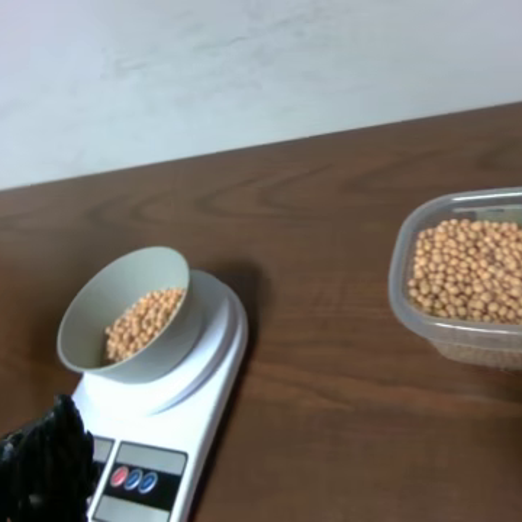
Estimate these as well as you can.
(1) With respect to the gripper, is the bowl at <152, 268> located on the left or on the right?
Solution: left
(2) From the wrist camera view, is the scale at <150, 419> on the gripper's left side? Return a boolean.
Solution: true
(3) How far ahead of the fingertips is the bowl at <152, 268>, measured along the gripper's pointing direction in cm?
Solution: about 30.6 cm
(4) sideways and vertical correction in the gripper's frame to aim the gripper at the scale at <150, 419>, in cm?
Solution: left by 12.3 cm, down by 19.7 cm
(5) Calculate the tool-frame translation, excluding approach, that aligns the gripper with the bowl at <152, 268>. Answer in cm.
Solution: left by 13.7 cm, down by 11.2 cm
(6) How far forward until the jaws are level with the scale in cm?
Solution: about 21.0 cm
